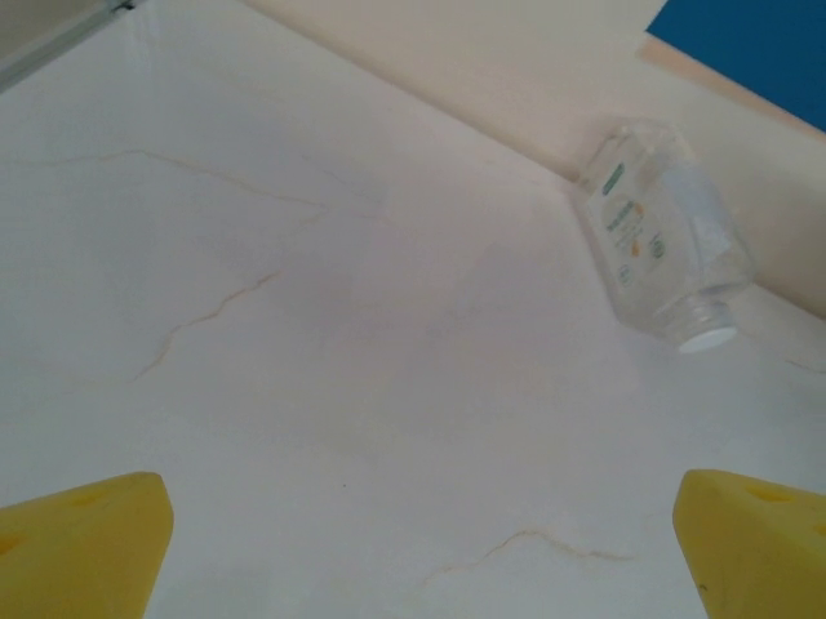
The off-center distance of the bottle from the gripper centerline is 0.165m to the right.
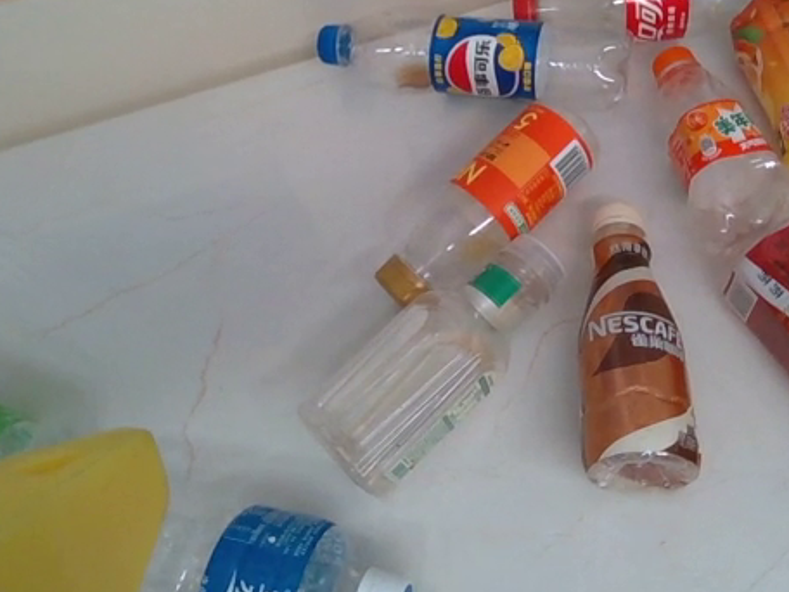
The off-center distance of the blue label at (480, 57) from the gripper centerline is 0.012m to the left.
